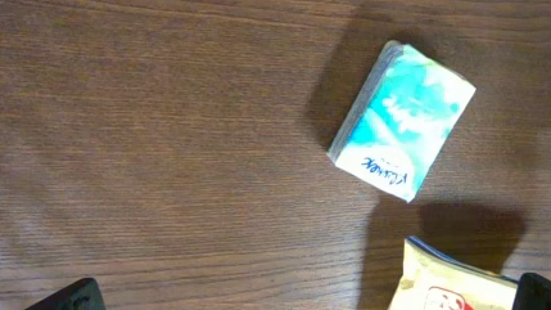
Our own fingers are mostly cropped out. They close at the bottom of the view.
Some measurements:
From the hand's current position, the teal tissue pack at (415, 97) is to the right.
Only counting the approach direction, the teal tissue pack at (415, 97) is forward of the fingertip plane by 0.142 m.
